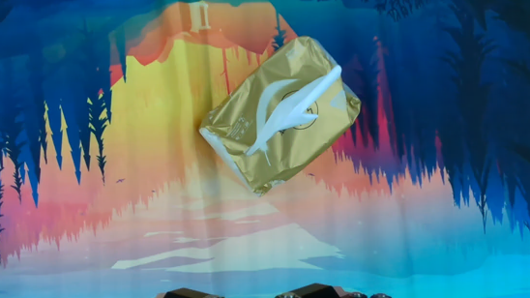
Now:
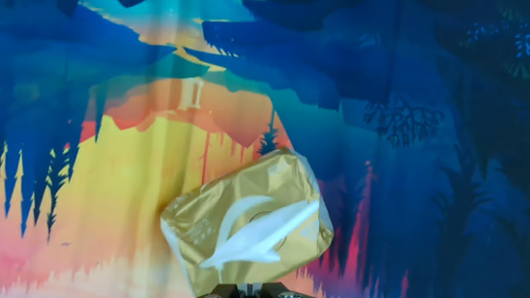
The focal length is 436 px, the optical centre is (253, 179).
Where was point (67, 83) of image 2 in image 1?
[87, 35]
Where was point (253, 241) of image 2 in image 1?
[289, 110]
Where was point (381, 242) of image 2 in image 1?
[406, 109]
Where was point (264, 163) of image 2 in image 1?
[281, 51]
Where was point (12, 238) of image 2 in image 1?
[70, 187]
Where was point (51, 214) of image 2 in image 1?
[101, 156]
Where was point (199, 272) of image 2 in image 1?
[248, 160]
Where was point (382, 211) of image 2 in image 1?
[399, 81]
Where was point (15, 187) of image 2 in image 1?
[63, 139]
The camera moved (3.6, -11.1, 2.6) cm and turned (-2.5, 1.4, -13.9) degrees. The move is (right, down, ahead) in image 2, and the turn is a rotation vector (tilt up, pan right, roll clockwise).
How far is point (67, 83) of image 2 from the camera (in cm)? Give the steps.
Same point in image 1: (87, 35)
Lens distortion: small
With the camera's turn undone = (87, 35) rotated by (2.5, -1.4, 13.9) degrees = (115, -26)
Shift in y = -26 − 83 = -109 px
Pixels from centre = -26 − 179 = -205 px
Depth = (focal length × move down − pixels from centre × move ahead) ÷ shift = (436 × (-11.1) − (-205) × 2.6) ÷ (-109) = (-4839.6 − (-533)) ÷ (-109) = -4306.6 ÷ (-109) = 39.5 cm
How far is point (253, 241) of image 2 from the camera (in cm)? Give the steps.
Same point in image 1: (289, 110)
Lens distortion: small
With the camera's turn undone = (289, 110) rotated by (2.5, -1.4, 13.9) degrees = (297, 100)
Shift in y = 100 − 241 = -141 px
Pixels from centre = 100 − 179 = -79 px
Depth = (focal length × move down − pixels from centre × move ahead) ÷ shift = (436 × (-11.1) − (-79) × 2.6) ÷ (-141) = (-4839.6 − (-205.4)) ÷ (-141) = -4634.2 ÷ (-141) = 32.9 cm
